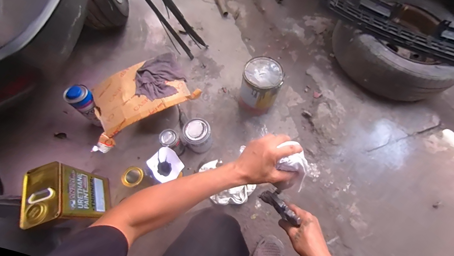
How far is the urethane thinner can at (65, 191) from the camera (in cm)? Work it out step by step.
Edges: (21, 201), (109, 187)
Actual size ~ 30.3 cm
Size in the image = sqrt((109 - 21)**2 + (201 - 187)**2) = 89 px
Focal length ~ 200 px
Depth = focal length * actual size / size in the image = 200 * 30.3 / 89 = 68.1 cm
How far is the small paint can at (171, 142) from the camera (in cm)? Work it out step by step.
Edges: (159, 134), (184, 150)
Actual size ~ 12.0 cm
Size in the image = sqrt((184 - 159)**2 + (150 - 134)**2) = 30 px
Depth = focal length * actual size / size in the image = 200 * 12.0 / 30 = 80.0 cm
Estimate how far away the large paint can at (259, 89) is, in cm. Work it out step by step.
Edges: (261, 56), (261, 114)
Actual size ~ 25.4 cm
Size in the image = 114 - 56 = 58 px
Depth = focal length * actual size / size in the image = 200 * 25.4 / 58 = 87.6 cm
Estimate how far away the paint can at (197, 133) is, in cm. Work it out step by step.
Edges: (197, 118), (197, 153)
Actual size ~ 14.5 cm
Size in the image = 153 - 118 = 35 px
Depth = focal length * actual size / size in the image = 200 * 14.5 / 35 = 82.9 cm
